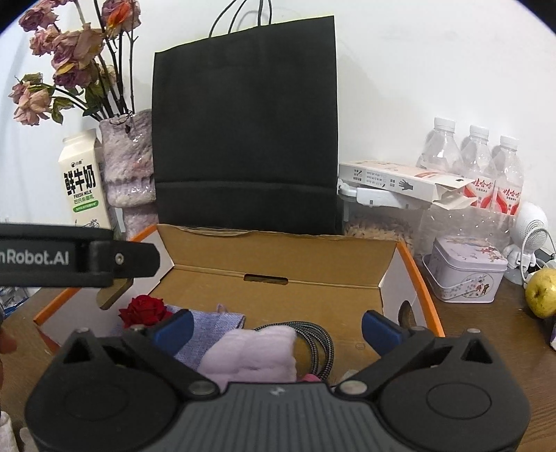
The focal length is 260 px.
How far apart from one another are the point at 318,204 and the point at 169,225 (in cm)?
20.1

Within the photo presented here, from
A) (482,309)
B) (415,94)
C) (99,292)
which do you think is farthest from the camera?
(415,94)

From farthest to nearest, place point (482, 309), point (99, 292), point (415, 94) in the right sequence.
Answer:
point (415, 94) > point (482, 309) > point (99, 292)

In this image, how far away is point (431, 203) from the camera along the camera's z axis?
0.247 metres

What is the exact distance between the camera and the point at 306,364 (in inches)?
8.47

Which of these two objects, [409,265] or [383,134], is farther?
[383,134]

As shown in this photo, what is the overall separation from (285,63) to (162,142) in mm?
191

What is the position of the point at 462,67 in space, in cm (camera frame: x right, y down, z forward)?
(28.2, -28.0, 24.1)

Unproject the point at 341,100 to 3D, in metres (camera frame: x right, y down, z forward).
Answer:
(0.093, -0.223, 0.327)

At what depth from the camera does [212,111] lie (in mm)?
273

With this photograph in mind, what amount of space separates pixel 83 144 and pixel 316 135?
0.371m

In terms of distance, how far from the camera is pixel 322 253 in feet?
0.999

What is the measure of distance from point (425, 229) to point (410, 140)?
13.7 cm

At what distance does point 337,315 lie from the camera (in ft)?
0.899

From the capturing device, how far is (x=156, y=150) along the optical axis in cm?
31.2

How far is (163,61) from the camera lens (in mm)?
255

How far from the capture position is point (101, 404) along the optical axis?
0.041 m

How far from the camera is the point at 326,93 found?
0.738ft

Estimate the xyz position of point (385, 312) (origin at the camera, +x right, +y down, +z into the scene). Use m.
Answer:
(0.119, 0.067, 0.265)

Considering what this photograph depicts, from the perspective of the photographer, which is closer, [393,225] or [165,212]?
[393,225]

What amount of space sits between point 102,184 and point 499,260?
60.2cm

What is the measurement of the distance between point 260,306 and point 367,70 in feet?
1.185
